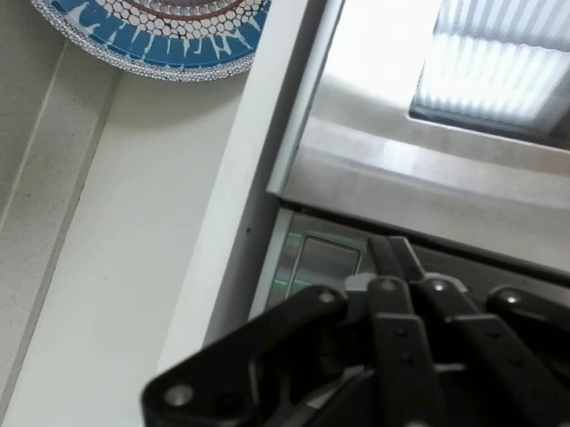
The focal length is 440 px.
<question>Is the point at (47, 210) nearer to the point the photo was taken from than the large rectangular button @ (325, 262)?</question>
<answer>nope</answer>
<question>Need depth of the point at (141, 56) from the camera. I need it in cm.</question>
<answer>58.7 cm</answer>
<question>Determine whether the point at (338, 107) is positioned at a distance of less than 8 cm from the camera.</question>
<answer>nope</answer>
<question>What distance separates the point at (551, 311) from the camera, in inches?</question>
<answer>4.3 in</answer>
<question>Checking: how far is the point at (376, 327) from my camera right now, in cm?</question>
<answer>9.8 cm</answer>
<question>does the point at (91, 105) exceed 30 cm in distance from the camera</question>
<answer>yep</answer>
